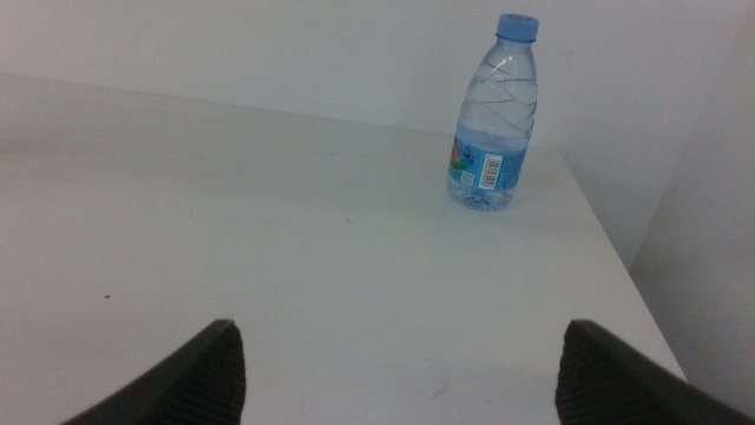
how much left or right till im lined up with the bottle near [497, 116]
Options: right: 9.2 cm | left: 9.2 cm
right: 9.2 cm
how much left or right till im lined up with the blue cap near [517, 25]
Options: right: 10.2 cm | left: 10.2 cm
right: 10.2 cm
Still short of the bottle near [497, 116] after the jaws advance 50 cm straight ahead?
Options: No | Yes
No
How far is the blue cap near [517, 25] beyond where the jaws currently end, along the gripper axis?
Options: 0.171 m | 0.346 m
0.346 m
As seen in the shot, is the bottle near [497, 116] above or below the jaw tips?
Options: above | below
above
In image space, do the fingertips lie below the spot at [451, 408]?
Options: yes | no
no
